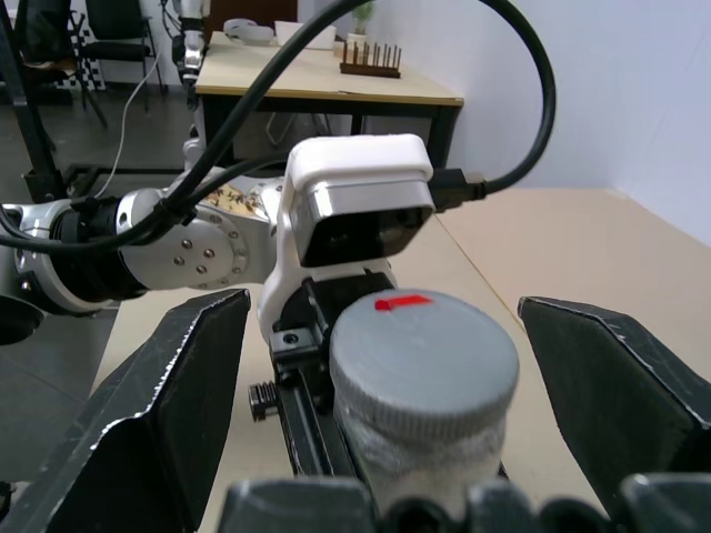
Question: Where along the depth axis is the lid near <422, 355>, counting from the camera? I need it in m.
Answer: 0.098 metres.

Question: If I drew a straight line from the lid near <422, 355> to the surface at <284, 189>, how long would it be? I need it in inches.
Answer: Straight line: 2.9 inches.

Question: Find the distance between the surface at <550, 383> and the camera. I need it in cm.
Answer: About 9.1 centimetres.

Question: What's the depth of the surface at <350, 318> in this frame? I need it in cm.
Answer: 11.3 centimetres from the camera.

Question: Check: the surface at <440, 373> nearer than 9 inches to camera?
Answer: yes

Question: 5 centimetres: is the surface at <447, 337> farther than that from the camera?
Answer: yes

